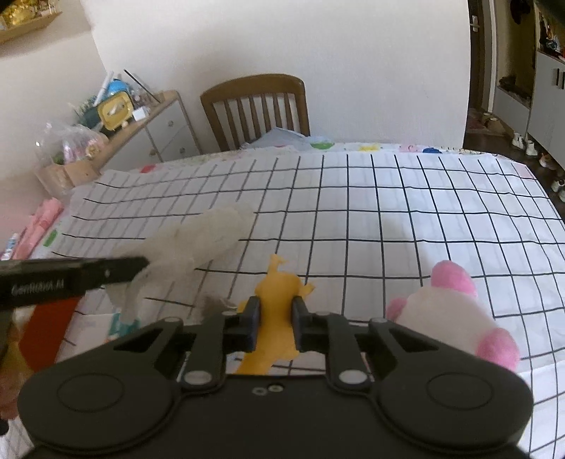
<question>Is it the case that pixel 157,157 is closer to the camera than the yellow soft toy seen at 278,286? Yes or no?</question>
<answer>No</answer>
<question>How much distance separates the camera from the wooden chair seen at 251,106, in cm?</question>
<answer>96.9 cm, roughly.</answer>
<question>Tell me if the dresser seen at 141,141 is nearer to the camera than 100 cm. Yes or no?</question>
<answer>Yes</answer>
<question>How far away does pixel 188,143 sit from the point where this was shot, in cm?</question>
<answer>It's 108.8 cm away.</answer>
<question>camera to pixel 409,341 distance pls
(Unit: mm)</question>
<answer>73 mm, roughly.</answer>
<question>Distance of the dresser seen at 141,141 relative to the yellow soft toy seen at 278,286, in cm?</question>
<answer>It's about 88.1 cm.</answer>
